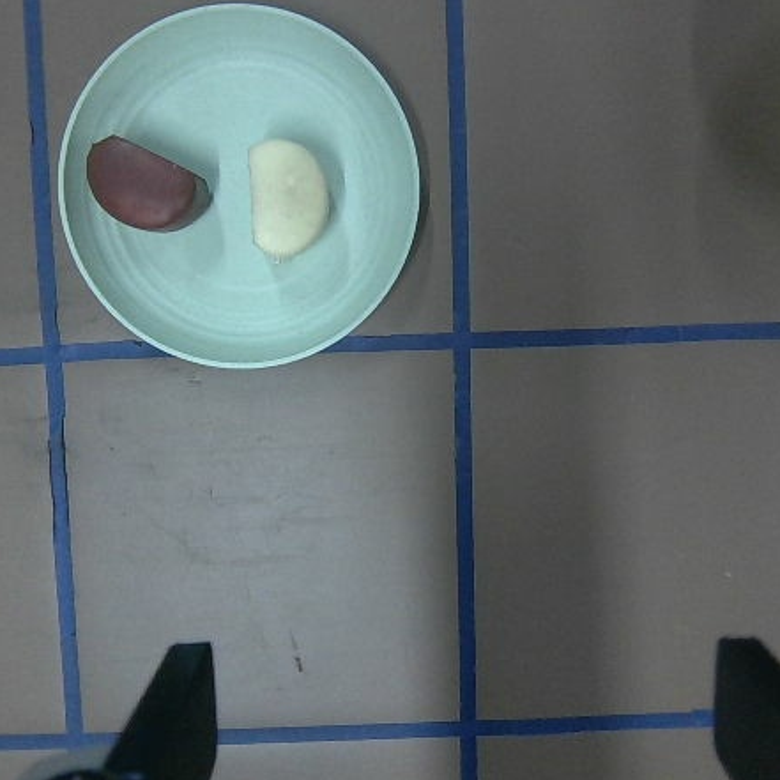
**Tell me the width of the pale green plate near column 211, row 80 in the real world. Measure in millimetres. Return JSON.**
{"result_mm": 199}

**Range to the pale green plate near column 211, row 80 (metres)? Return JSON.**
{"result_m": 0.468}

